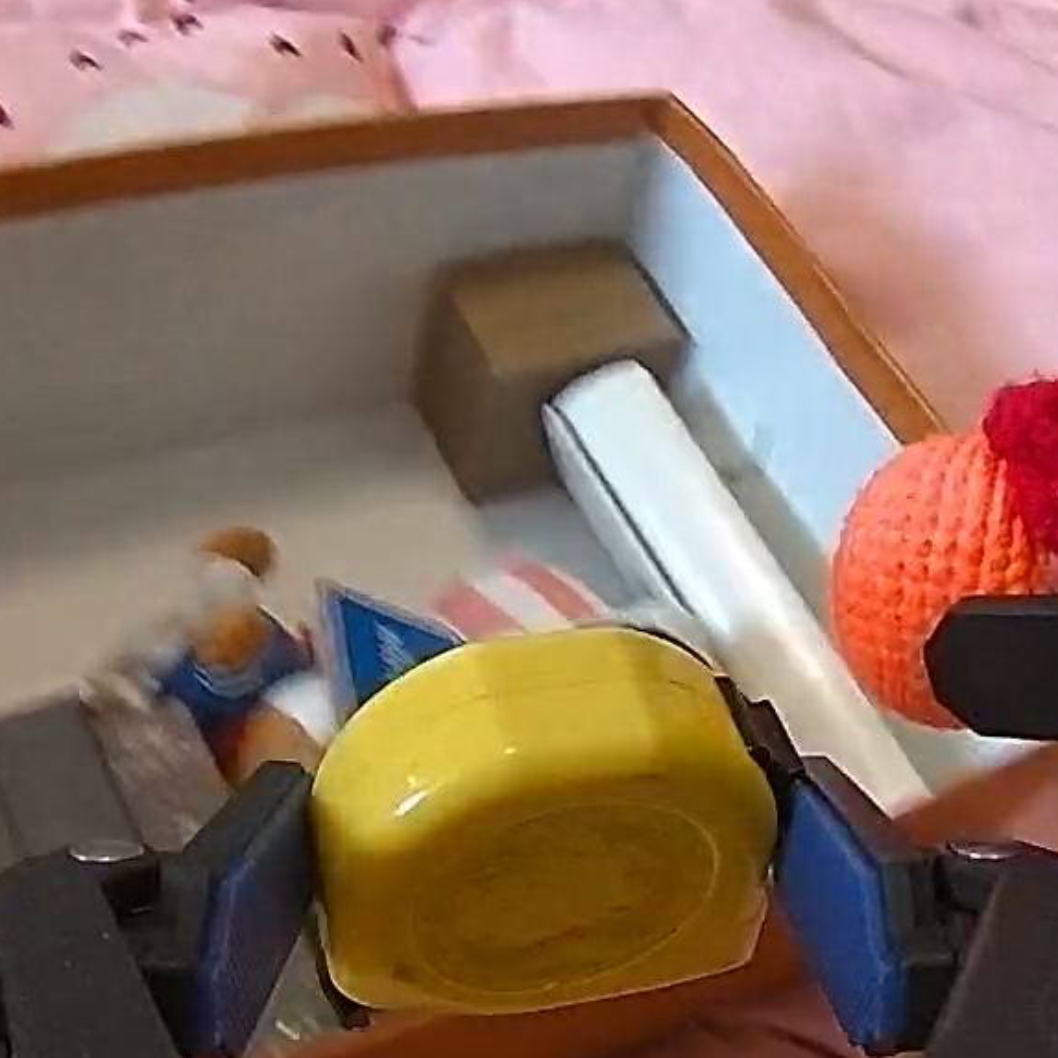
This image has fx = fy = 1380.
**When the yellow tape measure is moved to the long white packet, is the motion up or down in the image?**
up

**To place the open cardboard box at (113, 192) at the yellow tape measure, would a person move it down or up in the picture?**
down

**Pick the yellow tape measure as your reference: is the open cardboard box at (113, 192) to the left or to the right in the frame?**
left

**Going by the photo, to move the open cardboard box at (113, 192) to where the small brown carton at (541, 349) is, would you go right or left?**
right

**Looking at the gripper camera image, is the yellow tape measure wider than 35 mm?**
yes

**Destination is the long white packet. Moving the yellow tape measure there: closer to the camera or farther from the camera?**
farther

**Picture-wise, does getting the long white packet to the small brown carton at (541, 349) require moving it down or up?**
up

